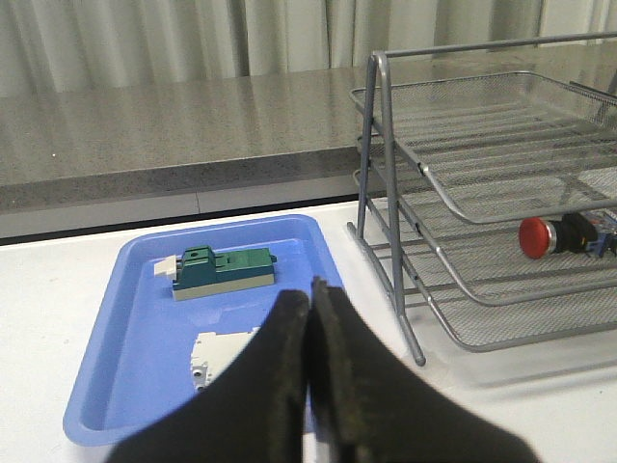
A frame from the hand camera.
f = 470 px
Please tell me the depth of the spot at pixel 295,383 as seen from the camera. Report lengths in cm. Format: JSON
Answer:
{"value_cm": 7.8}
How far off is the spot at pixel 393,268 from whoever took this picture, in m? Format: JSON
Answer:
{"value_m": 0.480}
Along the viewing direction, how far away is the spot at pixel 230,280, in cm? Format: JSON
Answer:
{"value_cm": 56.5}
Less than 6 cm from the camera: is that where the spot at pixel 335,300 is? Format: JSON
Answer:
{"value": false}
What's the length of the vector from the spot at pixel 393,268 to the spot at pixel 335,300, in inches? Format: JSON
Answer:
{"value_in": 15.3}
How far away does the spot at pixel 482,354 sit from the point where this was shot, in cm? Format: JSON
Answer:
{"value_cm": 46.3}
